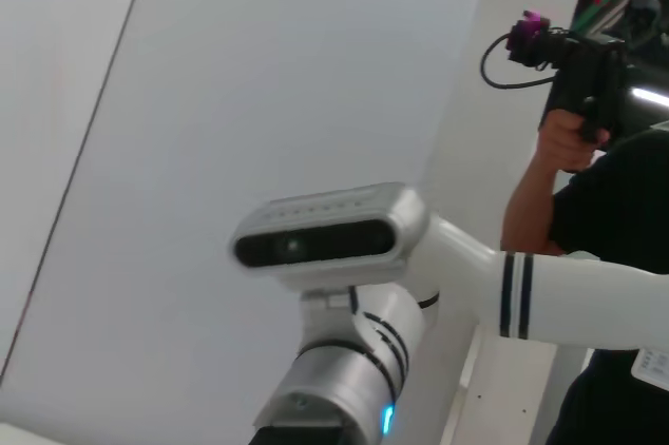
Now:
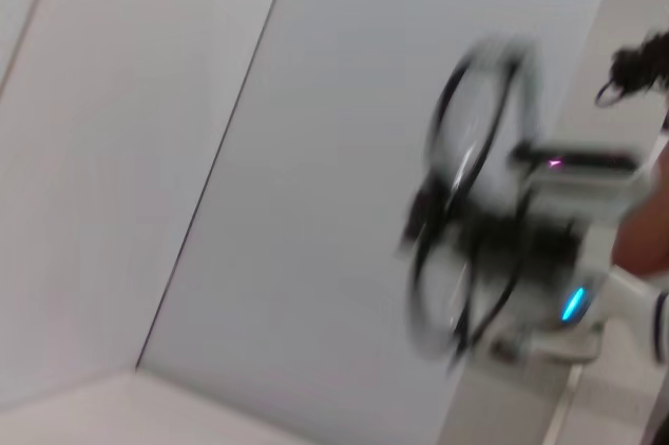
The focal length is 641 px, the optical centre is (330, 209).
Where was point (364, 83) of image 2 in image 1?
[238, 100]
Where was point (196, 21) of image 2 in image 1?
[38, 31]
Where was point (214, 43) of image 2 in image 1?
[63, 56]
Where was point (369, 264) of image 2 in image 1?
[250, 292]
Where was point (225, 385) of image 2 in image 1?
[90, 437]
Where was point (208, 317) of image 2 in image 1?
[68, 363]
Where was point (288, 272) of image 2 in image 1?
[160, 307]
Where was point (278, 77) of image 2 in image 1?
[142, 93]
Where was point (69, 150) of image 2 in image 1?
out of view
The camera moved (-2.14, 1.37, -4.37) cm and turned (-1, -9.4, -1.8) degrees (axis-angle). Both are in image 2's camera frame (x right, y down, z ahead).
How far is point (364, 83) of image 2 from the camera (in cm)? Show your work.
Match in image 1: (238, 100)
Lens distortion: small
Corrected for the turn = (238, 100) rotated by (1, 9.4, 1.8) degrees = (347, 88)
Parallax in x = 347 − 364 = -17 px
Pixels from centre = 347 − 330 = 17 px
Depth = (focal length × move right − pixels from centre × move ahead) / parallax = (641 × (-2.14) − 17 × (-4.37)) / (-17) = (-1371.74 − (-74.29)) / (-17) = -1297.45 / (-17) = 76.3 cm
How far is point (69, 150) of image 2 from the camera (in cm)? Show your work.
Match in image 1: out of view, so can't triangulate
Depth ≈ 51.6 cm
